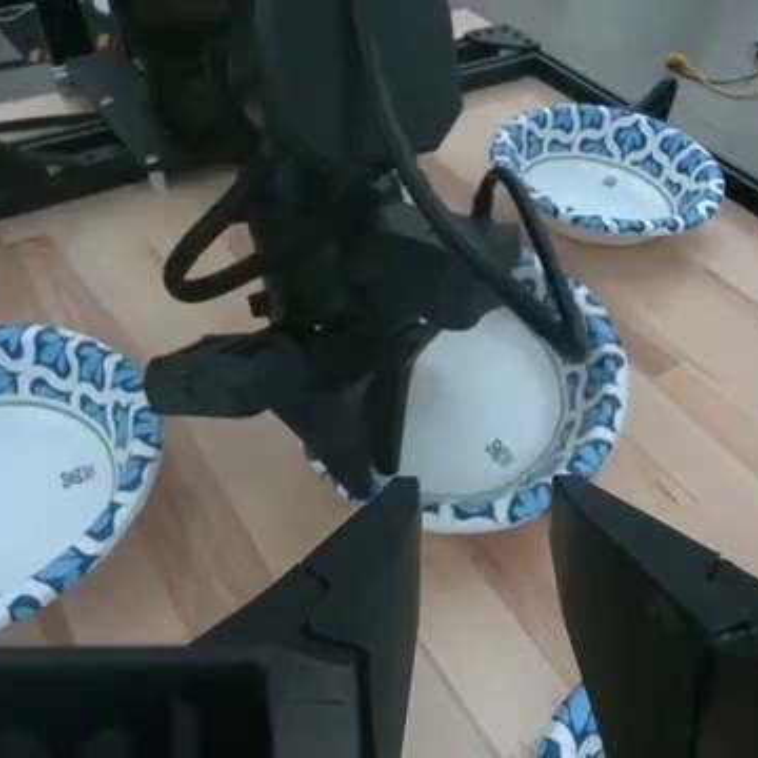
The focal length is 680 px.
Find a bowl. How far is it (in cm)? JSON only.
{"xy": [624, 180], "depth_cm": 59.6}
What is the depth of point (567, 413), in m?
0.392
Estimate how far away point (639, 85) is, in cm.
271.0
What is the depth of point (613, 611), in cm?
7.9
